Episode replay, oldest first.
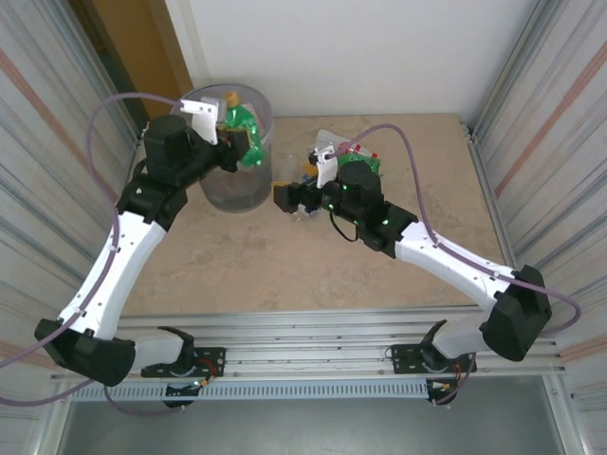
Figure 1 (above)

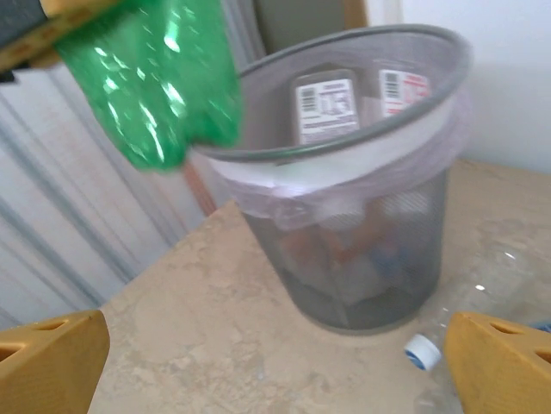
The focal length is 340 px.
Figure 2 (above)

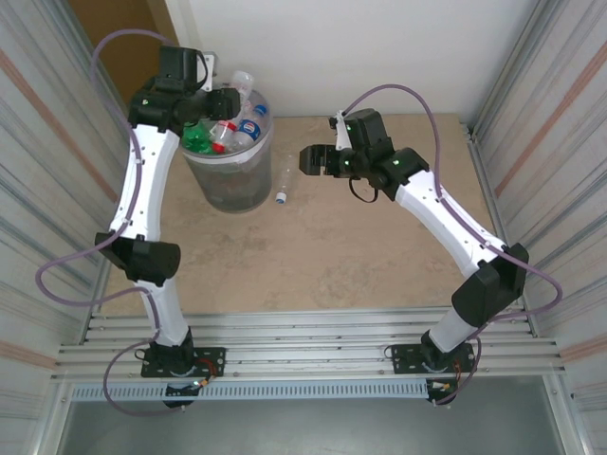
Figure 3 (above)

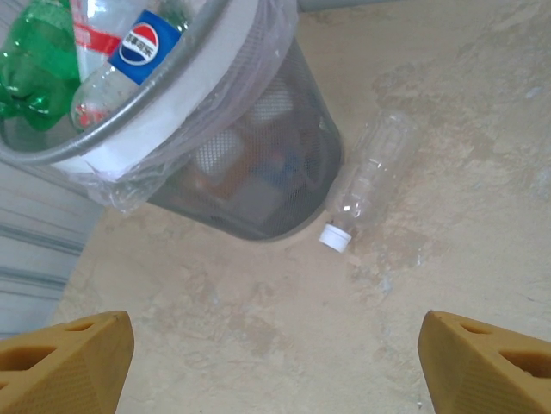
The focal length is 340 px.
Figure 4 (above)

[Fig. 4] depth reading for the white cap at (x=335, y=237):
35.9 centimeters
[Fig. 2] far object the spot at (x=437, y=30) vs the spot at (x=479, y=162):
the spot at (x=479, y=162)
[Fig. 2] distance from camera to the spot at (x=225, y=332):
47.8 centimeters
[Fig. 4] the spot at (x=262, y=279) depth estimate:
43.3 centimeters
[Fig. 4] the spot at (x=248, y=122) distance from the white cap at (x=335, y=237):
16.5 centimeters
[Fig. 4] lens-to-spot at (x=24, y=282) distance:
63.0 centimeters
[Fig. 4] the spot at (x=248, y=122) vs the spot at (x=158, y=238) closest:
the spot at (x=248, y=122)
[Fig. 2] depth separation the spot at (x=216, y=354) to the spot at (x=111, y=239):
20.2 centimeters
